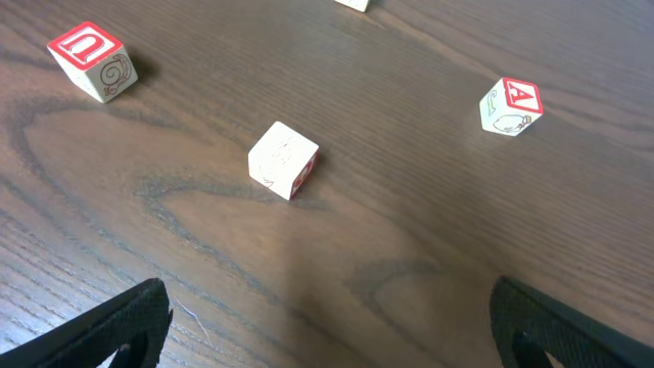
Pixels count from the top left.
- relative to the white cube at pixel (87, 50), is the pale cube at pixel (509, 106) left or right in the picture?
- Right.
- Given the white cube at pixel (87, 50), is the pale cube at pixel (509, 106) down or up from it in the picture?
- Down.
